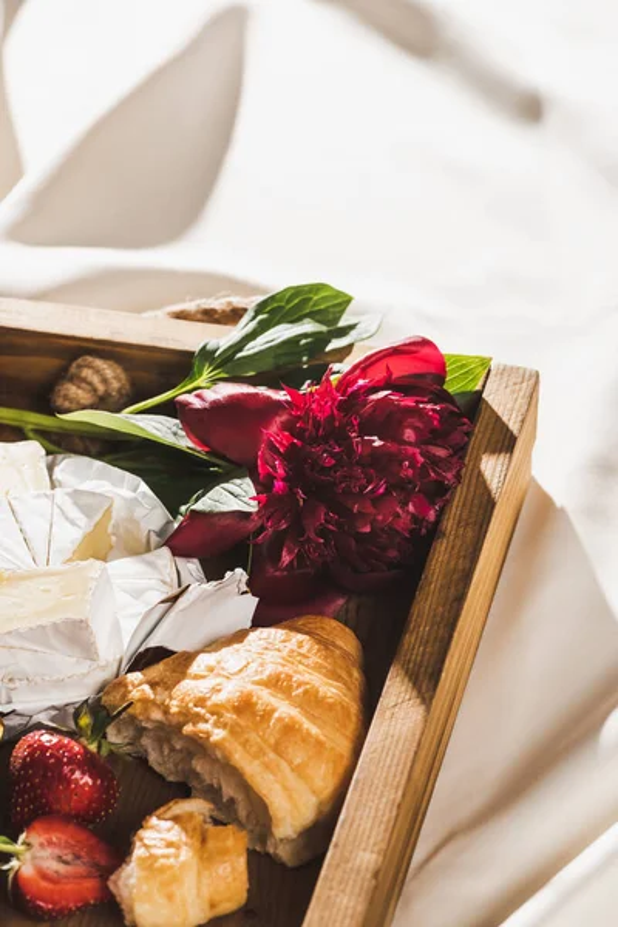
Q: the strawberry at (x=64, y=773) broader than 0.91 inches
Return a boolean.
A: True
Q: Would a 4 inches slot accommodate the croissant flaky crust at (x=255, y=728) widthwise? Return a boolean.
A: True
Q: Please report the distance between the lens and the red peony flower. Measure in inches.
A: About 26.3 inches
